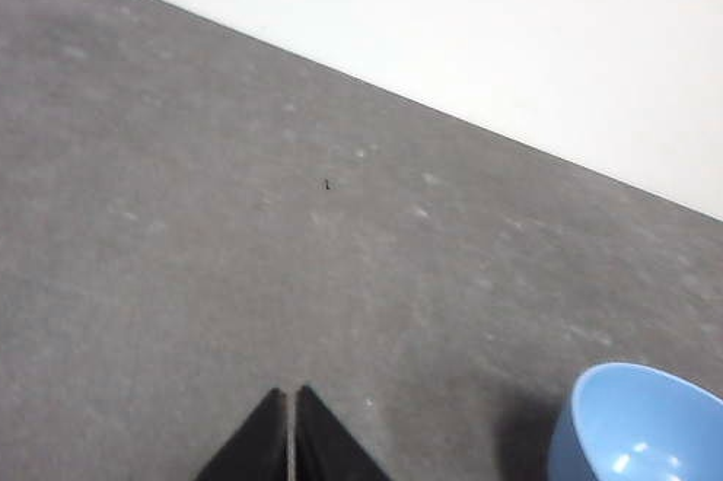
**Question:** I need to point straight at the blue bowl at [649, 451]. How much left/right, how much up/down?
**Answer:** 16.8 centimetres right; 12.9 centimetres down

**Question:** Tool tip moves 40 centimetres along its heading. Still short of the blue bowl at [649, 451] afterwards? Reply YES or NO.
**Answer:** NO

